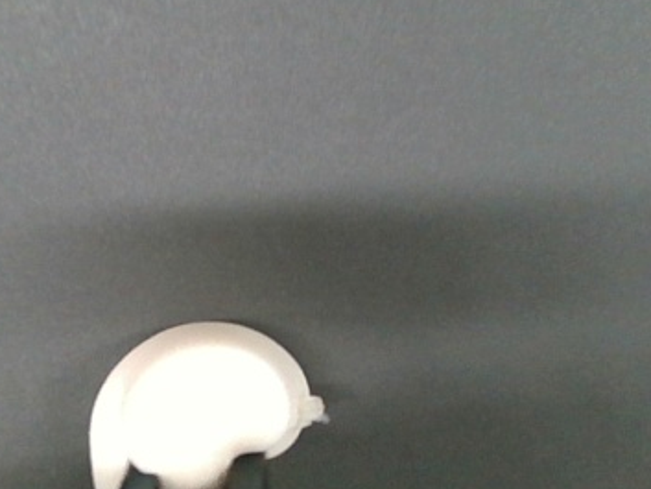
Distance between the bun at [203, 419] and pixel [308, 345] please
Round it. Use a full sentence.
Pixel [308, 345] lies at a distance from the bun at [203, 419] of about 4 cm.
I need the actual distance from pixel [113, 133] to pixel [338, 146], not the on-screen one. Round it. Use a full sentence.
In the real scene, pixel [113, 133] and pixel [338, 146] are separated by 5 cm, point to point.
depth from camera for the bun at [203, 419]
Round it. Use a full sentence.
From the lens, the bun at [203, 419] is about 15 cm away.
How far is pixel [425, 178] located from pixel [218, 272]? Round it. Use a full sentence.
The real-world distance between pixel [425, 178] and pixel [218, 272] is approximately 5 cm.
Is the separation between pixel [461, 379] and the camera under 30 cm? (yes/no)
yes
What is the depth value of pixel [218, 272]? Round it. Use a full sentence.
Pixel [218, 272] has a depth from the camera of 17 cm.
